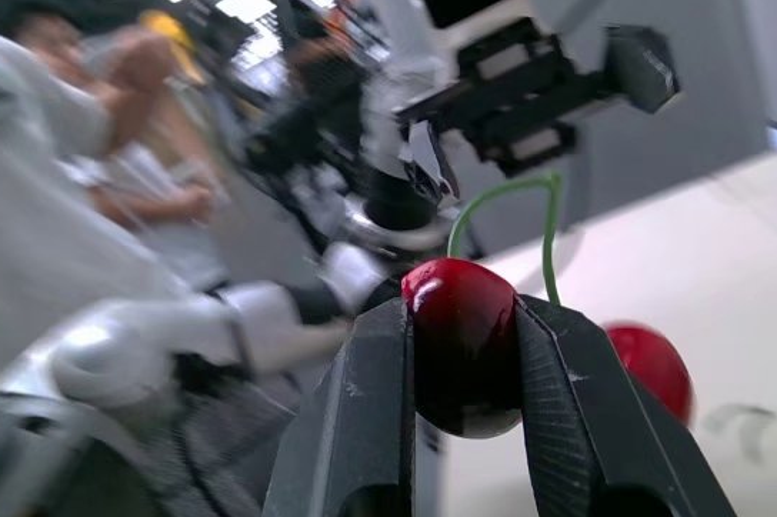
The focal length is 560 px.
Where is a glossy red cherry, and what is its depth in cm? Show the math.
Position in the image: (460, 303)
Edge pixels: (457, 259), (465, 436)
Span in the image = √((465 − 457)² + (436 − 259)²) = 177 px
Actual span ≈ 3.0 cm
Depth = focal length × actual span ÷ span in the image = 560 × 3.0 ÷ 177 = 9.5 cm
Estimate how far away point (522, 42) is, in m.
0.223
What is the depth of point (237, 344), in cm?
37.4
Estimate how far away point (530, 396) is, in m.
0.083
